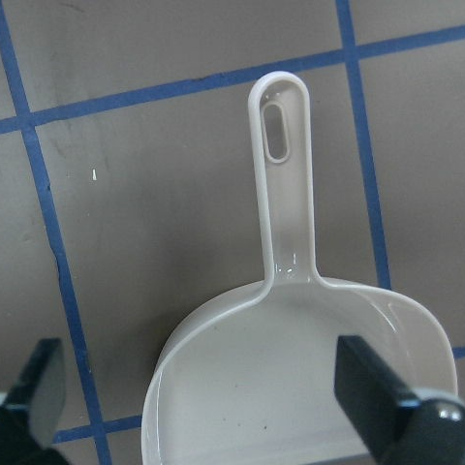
Q1. How much further along its pointing direction must the tool tip go to reach the level of the dustpan handle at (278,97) in inches?
A1. 7.6

Q2. Based on the hand-eye camera, up or down to aim at the dustpan handle?
A2. up

Q3. How much lateral travel brings the tool tip in line with the dustpan handle in inches?
A3. right by 2.6

